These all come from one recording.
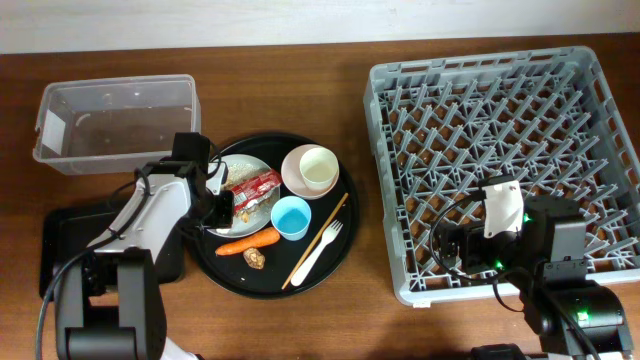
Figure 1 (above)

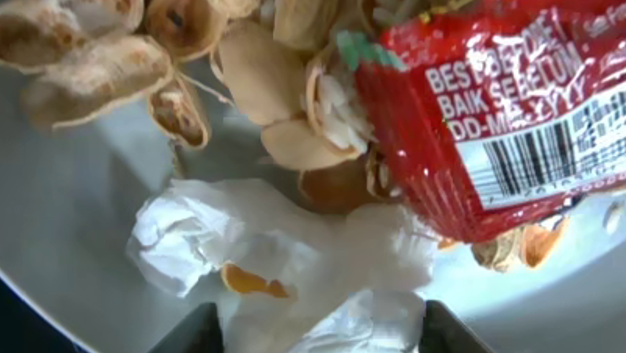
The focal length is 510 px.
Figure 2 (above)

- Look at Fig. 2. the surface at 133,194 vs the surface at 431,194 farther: the surface at 133,194
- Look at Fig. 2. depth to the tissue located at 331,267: 9.0 centimetres
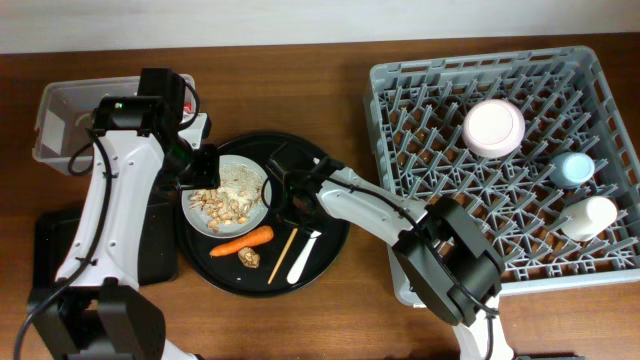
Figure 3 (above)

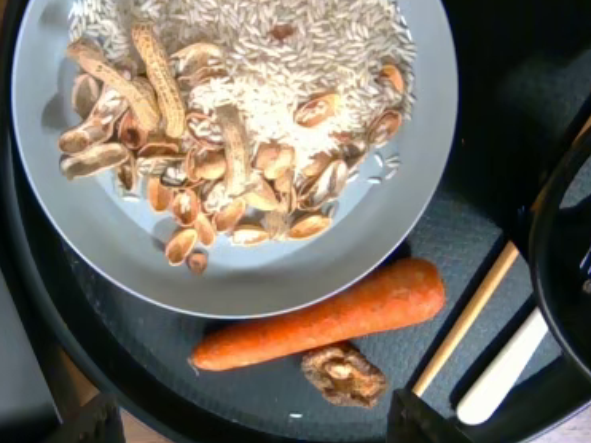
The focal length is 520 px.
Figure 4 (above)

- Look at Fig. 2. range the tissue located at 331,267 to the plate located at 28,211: 5.5 centimetres
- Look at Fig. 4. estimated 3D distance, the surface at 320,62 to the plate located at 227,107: 4.3 centimetres
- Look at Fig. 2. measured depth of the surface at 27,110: 8.9 centimetres
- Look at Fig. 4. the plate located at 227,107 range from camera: 21.5 centimetres
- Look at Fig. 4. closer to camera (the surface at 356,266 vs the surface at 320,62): the surface at 320,62
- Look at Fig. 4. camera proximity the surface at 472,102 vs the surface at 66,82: the surface at 66,82
